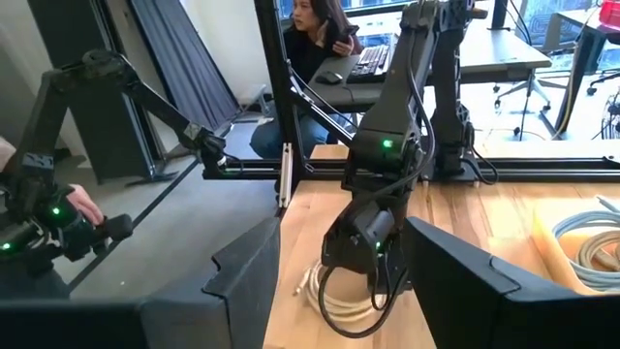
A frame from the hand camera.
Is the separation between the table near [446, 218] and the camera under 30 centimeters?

No.

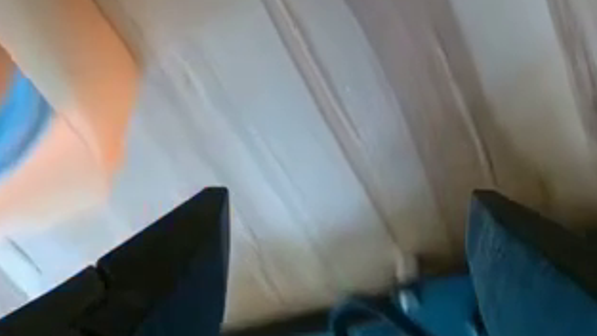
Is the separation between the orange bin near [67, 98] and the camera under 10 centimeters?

No.

